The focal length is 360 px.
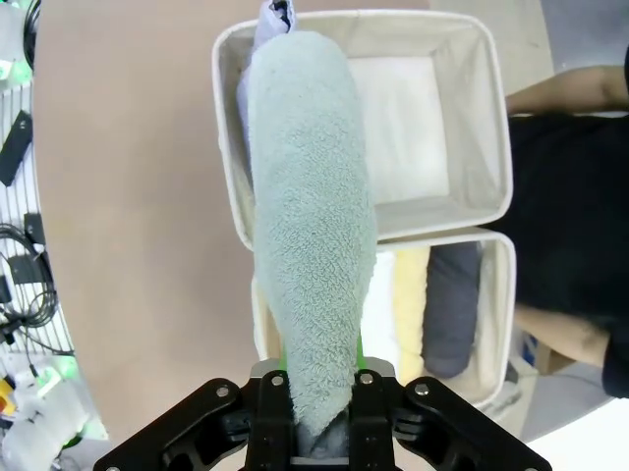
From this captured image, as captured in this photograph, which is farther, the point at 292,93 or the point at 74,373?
the point at 74,373

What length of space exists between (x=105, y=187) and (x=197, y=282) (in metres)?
0.185

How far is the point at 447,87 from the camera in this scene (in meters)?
0.407

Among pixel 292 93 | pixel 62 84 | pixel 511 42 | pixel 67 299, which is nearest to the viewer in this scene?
pixel 292 93

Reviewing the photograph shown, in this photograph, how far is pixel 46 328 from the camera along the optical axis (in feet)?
1.980

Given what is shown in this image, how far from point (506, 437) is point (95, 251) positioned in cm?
52.0

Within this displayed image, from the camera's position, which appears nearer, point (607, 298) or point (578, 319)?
point (607, 298)

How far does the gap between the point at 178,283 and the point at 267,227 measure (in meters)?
0.381

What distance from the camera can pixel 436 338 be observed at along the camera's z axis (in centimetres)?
43.2

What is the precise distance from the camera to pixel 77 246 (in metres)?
0.441

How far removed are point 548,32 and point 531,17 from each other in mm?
129

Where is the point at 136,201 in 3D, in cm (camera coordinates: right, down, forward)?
(-24.0, -5.5, 43.7)

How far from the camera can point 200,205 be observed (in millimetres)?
446

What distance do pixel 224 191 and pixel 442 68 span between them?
1.075 ft

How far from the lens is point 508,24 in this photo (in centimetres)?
122.0

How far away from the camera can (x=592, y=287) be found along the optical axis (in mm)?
349

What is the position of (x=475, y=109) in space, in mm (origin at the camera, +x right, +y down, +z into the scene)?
(182, -152, 359)

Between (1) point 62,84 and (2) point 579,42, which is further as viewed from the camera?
(2) point 579,42

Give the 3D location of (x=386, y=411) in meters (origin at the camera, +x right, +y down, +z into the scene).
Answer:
(0.020, 0.047, 0.090)

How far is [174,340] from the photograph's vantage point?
1.573 feet

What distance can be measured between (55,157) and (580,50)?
214.2cm

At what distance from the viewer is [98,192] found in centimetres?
42.9

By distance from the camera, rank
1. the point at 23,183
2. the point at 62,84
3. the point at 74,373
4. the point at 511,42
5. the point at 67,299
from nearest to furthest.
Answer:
the point at 62,84 → the point at 67,299 → the point at 23,183 → the point at 74,373 → the point at 511,42
